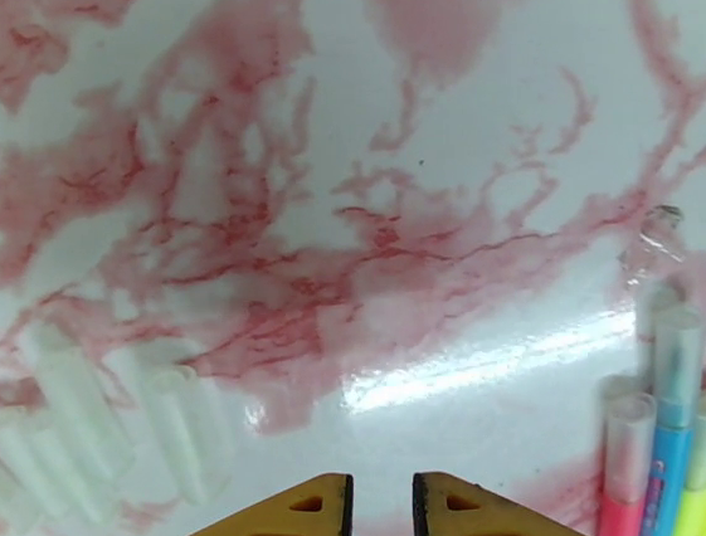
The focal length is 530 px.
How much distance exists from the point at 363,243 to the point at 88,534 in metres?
0.14

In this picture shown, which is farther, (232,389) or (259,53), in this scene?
(232,389)

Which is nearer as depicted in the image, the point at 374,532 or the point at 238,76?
the point at 238,76

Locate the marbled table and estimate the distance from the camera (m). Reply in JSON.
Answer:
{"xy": [422, 32], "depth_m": 0.102}

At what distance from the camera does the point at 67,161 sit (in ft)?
0.35

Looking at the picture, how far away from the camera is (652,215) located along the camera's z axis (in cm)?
11.9

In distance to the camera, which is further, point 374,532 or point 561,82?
point 374,532

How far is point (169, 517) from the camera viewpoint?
0.15 metres

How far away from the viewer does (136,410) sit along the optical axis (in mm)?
132

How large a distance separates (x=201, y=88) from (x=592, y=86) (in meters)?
0.09

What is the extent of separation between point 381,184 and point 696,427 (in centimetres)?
12.4

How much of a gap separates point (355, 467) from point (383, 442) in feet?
0.04

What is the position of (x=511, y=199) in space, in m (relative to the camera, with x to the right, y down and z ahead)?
(0.036, -0.015, 0.116)

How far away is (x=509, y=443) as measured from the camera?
0.14 m

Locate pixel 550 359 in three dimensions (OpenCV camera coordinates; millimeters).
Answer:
(51, 24, 132)

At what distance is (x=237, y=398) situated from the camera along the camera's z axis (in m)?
0.13

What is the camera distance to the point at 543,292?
0.12m

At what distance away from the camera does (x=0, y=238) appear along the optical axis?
0.372 feet
